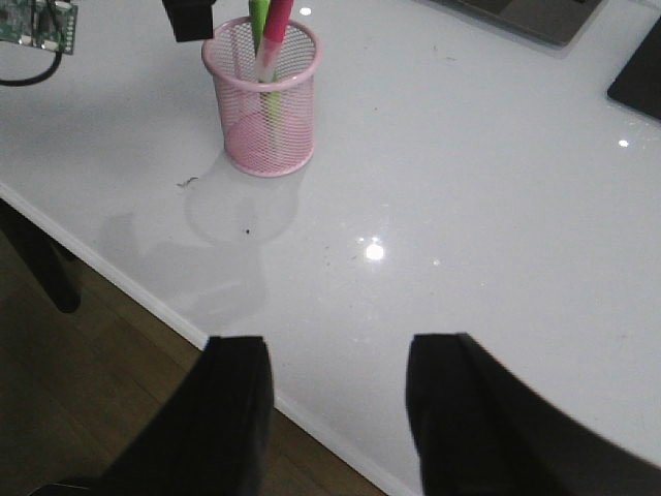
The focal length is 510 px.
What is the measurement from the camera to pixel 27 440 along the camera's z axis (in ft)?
3.507

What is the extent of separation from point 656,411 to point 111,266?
394 millimetres

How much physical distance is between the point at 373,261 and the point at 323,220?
0.180 ft

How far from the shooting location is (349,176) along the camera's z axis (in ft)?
1.457

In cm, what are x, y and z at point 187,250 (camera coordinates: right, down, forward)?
(-10.9, 1.1, 39.6)

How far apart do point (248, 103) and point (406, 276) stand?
175mm

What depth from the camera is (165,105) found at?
0.487 meters

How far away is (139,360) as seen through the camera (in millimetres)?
1175

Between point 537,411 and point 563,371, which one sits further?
point 563,371

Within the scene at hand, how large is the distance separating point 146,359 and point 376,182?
0.928 m

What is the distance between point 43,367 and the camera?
1.159 metres

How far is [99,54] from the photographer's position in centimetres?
52.6

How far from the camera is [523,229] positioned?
0.418 metres

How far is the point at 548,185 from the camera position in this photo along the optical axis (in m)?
0.446

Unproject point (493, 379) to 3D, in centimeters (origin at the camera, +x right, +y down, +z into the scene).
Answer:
(2.9, 2.5, 8.9)

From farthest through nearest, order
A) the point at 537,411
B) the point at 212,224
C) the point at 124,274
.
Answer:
1. the point at 212,224
2. the point at 124,274
3. the point at 537,411

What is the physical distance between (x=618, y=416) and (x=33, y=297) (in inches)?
51.02

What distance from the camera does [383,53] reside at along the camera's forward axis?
0.545 metres

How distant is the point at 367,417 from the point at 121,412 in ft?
3.109

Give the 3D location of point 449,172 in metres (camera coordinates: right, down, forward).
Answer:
(0.109, -0.057, 0.451)

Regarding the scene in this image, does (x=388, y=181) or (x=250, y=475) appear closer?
(x=250, y=475)

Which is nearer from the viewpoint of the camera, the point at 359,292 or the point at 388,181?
the point at 359,292

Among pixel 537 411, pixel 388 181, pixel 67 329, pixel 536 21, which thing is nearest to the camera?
pixel 537 411
